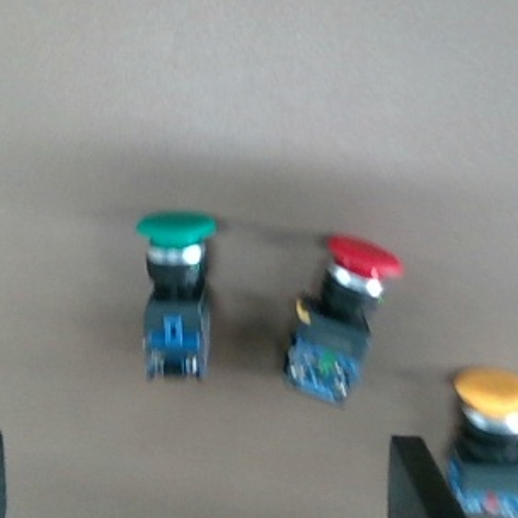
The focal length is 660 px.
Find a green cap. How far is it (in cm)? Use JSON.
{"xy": [171, 230], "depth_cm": 31.5}
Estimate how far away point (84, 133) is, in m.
0.343
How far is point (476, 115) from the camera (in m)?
0.335
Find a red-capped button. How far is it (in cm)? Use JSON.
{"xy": [365, 259], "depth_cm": 31.9}
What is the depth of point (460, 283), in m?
0.348
